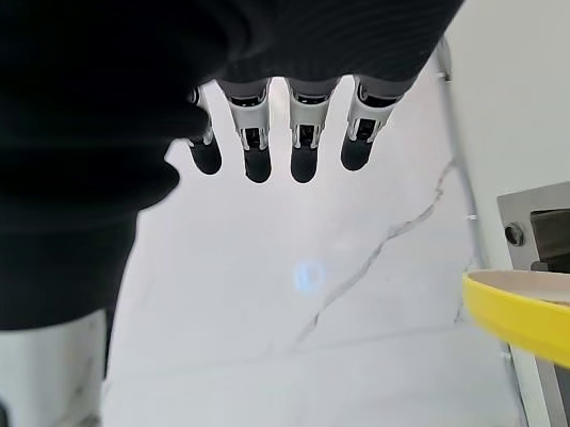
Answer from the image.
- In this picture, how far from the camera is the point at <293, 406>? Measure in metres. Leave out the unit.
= 0.552
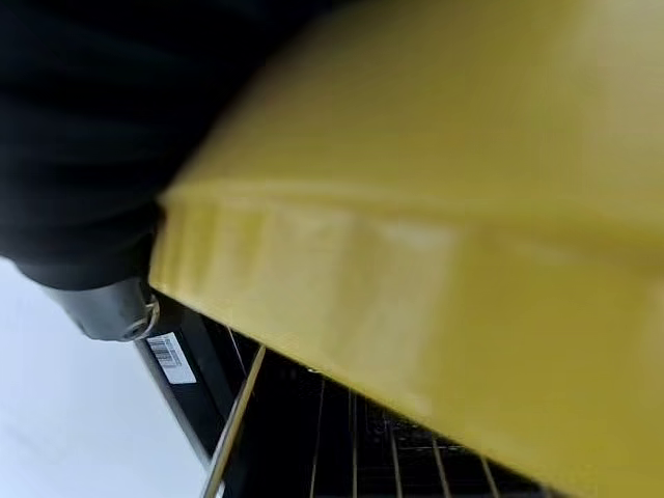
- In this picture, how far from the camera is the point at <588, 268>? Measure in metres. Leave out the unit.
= 0.037
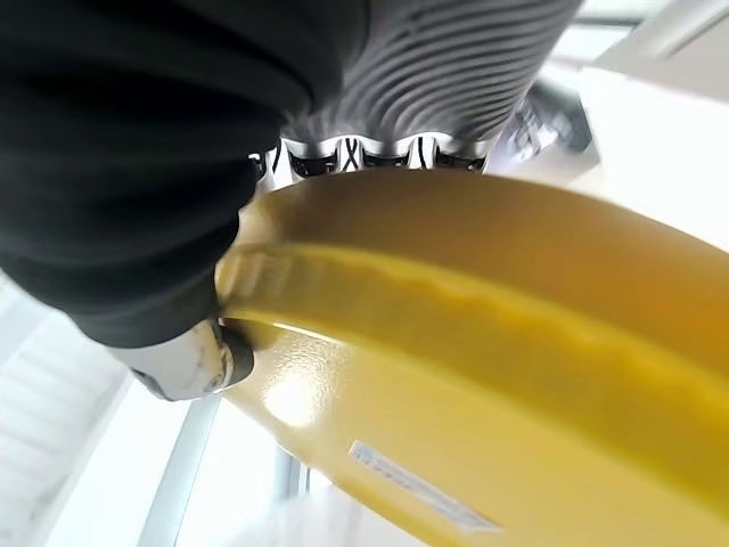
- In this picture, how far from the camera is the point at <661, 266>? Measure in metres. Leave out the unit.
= 0.062
